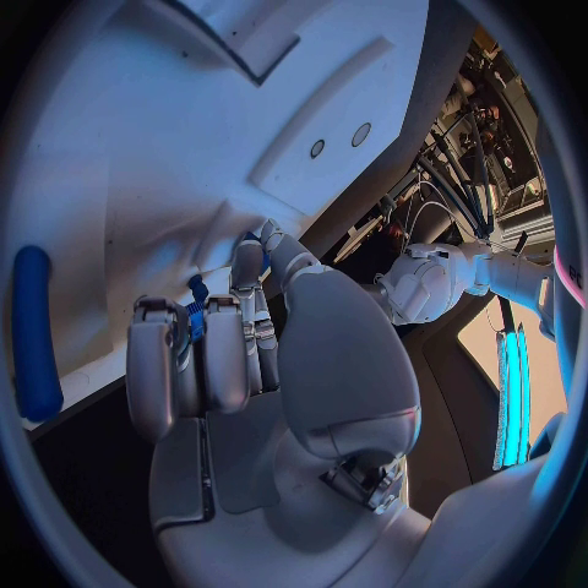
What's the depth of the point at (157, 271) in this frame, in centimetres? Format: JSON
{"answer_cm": 8.8}
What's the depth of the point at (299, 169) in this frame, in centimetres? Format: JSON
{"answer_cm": 10.1}
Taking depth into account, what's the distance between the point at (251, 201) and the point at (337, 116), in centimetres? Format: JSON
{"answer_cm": 7.4}
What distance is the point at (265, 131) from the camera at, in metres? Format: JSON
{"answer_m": 0.071}
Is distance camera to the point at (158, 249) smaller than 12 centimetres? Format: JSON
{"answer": true}
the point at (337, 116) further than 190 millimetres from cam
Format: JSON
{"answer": false}
